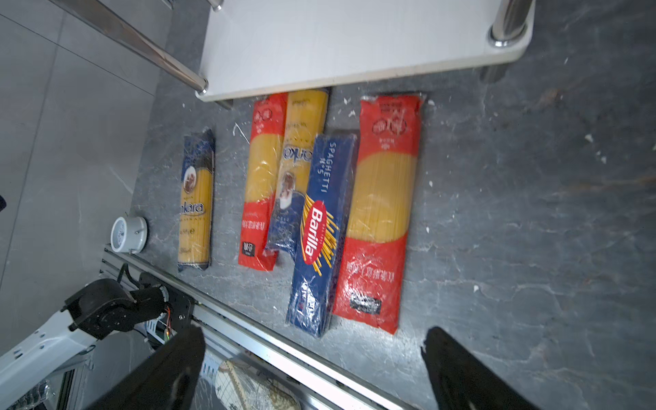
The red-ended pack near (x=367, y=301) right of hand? Yes.
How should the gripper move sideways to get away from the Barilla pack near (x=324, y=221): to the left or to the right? left
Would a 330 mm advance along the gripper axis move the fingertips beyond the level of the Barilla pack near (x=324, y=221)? Yes.
